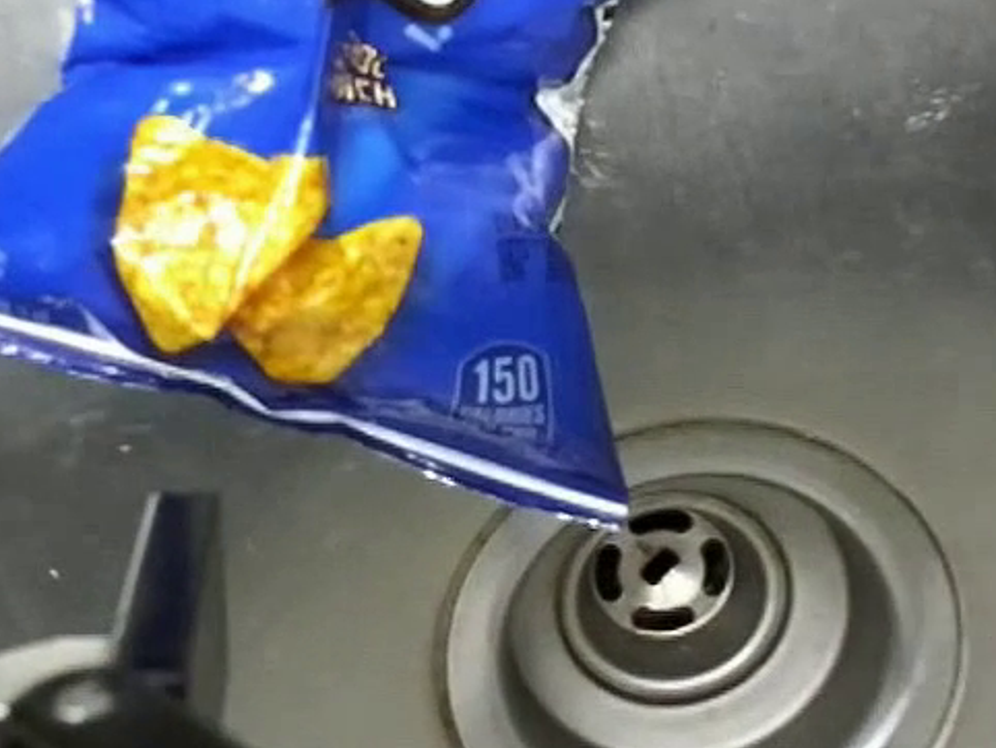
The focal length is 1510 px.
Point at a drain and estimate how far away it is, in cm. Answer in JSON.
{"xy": [703, 660], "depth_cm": 36.2}
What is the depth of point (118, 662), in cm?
12.1
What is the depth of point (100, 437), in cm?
31.9
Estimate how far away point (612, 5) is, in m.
0.290
